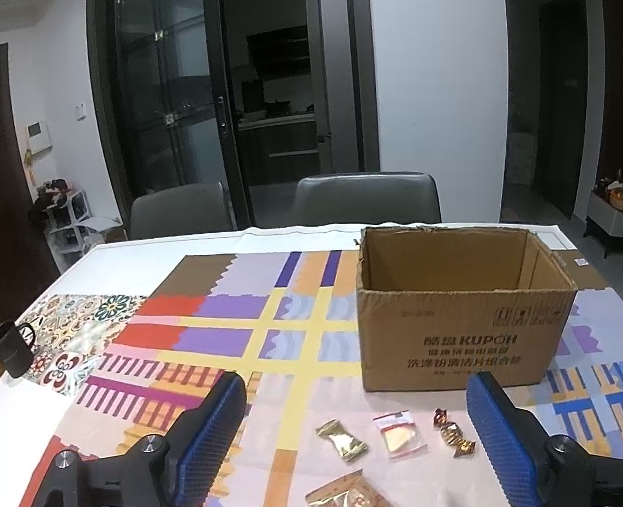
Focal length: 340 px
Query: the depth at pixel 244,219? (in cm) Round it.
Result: Somewhere near 184 centimetres.
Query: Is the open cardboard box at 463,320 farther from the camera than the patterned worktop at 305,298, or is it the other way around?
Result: That would be the patterned worktop.
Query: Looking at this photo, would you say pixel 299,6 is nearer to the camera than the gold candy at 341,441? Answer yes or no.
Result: no
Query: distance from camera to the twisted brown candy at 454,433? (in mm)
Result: Depth: 286 millimetres.
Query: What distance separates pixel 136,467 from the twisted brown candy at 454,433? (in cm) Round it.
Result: It's about 32 centimetres.
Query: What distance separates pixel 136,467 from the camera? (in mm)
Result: It's roughly 64 millimetres from the lens.
